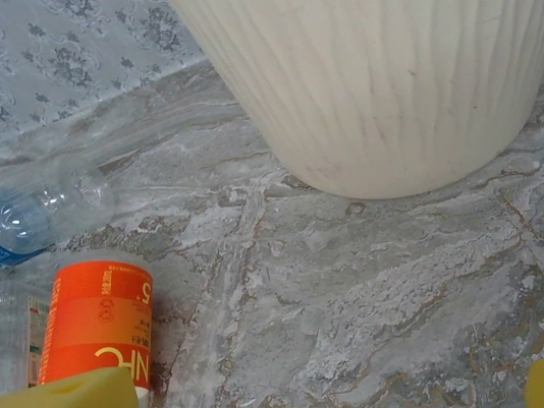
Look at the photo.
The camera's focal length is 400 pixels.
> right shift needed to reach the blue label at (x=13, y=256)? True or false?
False.
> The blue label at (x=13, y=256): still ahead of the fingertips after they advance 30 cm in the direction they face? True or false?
False.
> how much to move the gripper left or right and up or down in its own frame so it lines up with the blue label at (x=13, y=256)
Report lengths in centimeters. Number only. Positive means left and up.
+25.8, -8.5
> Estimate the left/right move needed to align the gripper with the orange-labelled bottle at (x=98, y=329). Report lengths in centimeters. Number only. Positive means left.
+13.1
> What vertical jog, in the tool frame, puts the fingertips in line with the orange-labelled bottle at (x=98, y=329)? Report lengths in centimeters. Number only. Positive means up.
-7.5
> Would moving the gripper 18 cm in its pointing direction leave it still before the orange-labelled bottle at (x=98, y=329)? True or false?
False.
